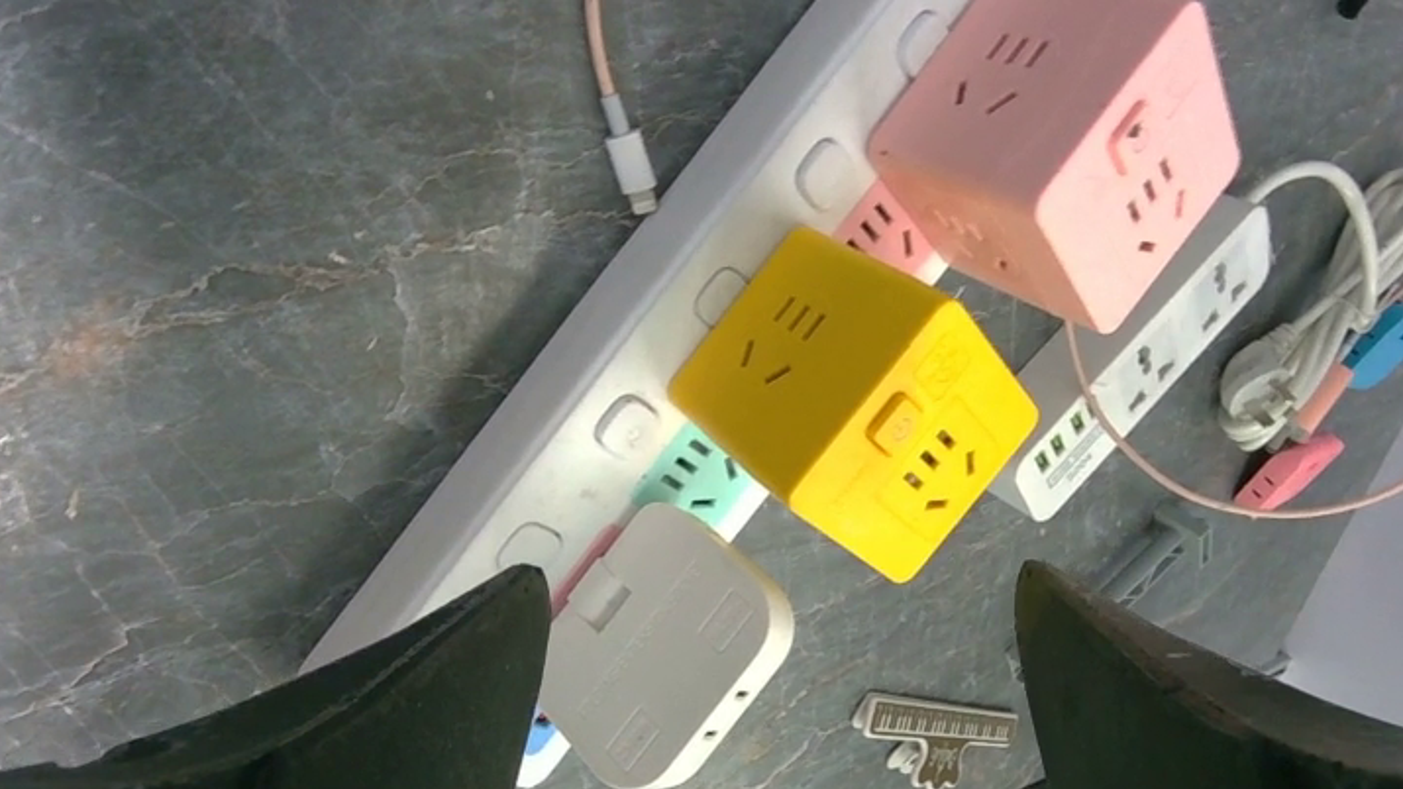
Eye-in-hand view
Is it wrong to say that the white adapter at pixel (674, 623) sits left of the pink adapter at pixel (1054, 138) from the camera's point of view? no
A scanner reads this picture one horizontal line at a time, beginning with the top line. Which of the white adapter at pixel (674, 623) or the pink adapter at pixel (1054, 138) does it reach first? the pink adapter
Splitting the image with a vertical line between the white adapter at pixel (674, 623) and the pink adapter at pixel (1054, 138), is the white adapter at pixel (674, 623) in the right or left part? left
